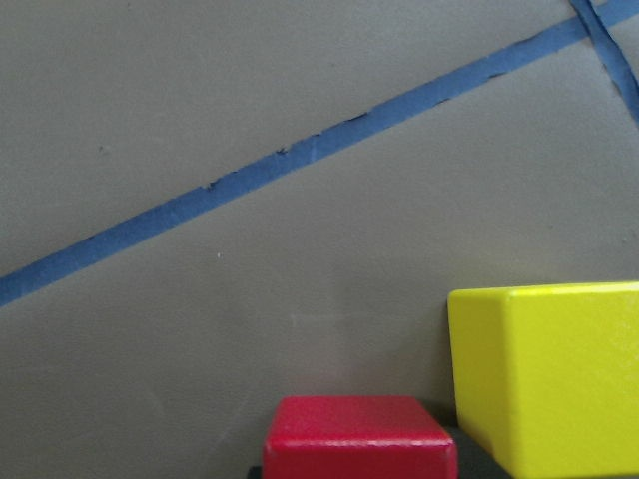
- If I'm looking through this camera, how far away is the surface at (592,398) in m?
- The surface at (592,398) lies at roughly 0.118 m from the camera.
- What's the range from the camera to the surface at (252,394) in m?
- The z-distance from the camera to the surface at (252,394) is 0.166 m.
- How far into the scene is the surface at (164,375), counting from the camera in m?
- In this image, the depth of the surface at (164,375) is roughly 0.166 m.
- distance from camera to the surface at (226,184) in m?
- Relative to the camera, the surface at (226,184) sits at a depth of 0.174 m.
- the depth at the surface at (421,184) in m?
- The picture puts the surface at (421,184) at a depth of 0.176 m.
- Judge whether the surface at (370,399) lies more than 0.2 m away from the camera. (Y/N)
- N.
- What distance is the surface at (487,61) from the camera at in m?
- The camera sees the surface at (487,61) at a depth of 0.182 m.
